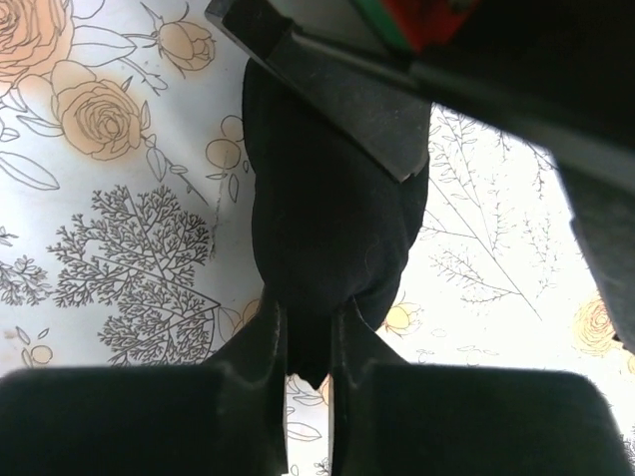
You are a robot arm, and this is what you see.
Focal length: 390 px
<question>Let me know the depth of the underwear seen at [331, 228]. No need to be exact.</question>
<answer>0.12 m</answer>
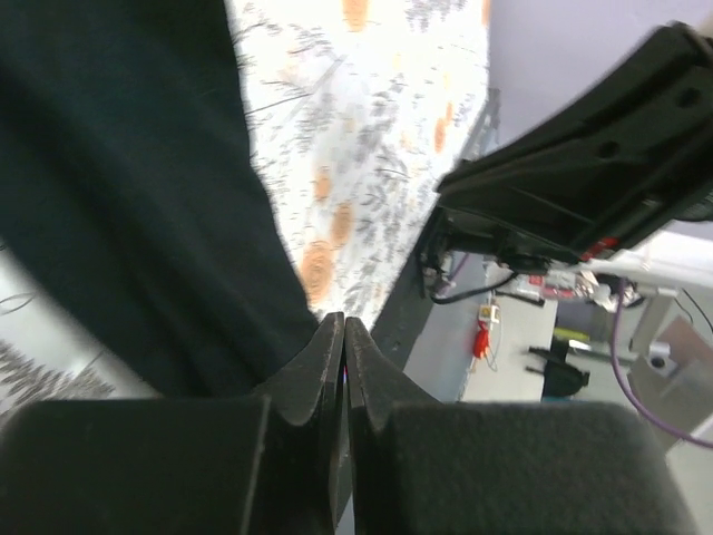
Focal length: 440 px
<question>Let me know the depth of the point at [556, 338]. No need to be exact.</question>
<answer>2.76 m</answer>
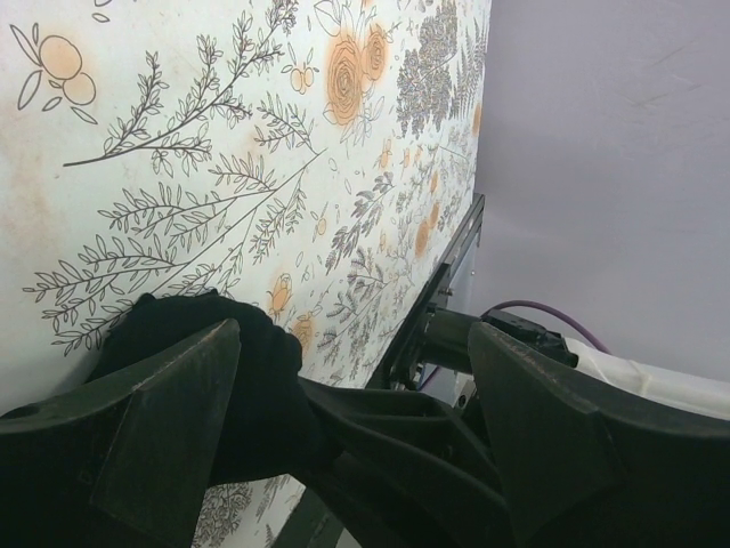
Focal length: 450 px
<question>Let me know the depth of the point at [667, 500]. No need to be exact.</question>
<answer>0.06 m</answer>
